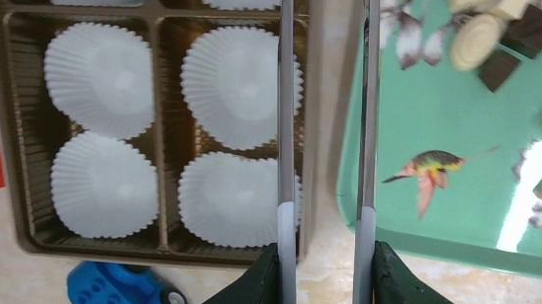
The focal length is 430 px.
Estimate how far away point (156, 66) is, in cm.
26.3
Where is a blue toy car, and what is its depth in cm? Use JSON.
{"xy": [119, 293], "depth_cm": 31.5}
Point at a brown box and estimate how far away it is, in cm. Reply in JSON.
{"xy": [174, 19], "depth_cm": 25.8}
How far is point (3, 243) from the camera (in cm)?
35.4
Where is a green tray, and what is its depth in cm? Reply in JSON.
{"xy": [486, 227], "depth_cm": 31.6}
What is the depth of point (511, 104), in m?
0.293
